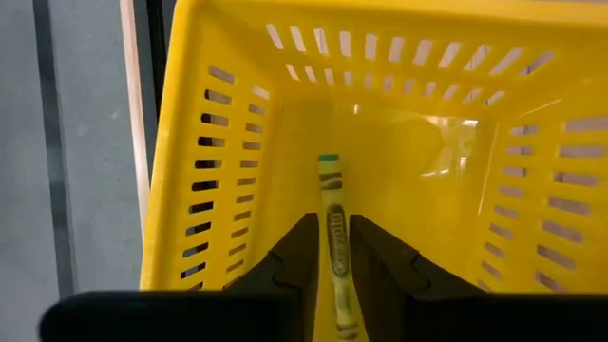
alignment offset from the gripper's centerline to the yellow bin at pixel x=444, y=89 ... Right: 1.4 inches, then up: 1.8 inches.
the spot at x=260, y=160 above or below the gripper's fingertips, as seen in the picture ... Above.
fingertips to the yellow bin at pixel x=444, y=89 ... 2.3 inches.
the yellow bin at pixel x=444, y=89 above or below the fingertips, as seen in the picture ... Above.
